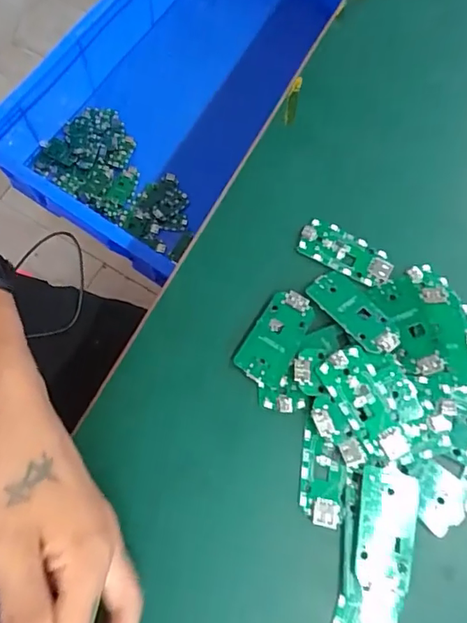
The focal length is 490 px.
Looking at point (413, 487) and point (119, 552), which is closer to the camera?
point (119, 552)

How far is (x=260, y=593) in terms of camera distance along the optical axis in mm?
326

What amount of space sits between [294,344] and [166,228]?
0.473 meters

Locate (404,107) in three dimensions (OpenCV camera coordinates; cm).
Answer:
(14.9, -17.8, 42.2)

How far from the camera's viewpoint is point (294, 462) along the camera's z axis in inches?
13.16

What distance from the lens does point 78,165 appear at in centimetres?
75.6

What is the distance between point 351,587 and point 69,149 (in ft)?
2.272

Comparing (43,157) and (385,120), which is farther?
(43,157)

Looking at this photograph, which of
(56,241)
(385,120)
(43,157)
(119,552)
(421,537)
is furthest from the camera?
(56,241)

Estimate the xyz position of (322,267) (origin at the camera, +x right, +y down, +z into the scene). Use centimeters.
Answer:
(6.3, -3.4, 36.4)

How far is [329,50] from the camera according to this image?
0.422 meters

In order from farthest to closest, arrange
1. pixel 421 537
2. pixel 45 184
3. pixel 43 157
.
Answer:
pixel 43 157 > pixel 45 184 > pixel 421 537

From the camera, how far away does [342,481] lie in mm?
331

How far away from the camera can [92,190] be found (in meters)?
0.749

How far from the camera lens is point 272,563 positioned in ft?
1.077

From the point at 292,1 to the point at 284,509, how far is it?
89.8cm

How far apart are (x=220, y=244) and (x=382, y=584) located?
8.82 inches

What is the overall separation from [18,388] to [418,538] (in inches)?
9.53

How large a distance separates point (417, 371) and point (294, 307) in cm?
8.4

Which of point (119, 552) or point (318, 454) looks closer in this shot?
point (119, 552)

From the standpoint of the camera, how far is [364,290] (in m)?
0.360

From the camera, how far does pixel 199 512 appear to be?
13.25 inches

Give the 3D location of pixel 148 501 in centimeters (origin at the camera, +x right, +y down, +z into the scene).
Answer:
(-5.6, 11.7, 33.7)
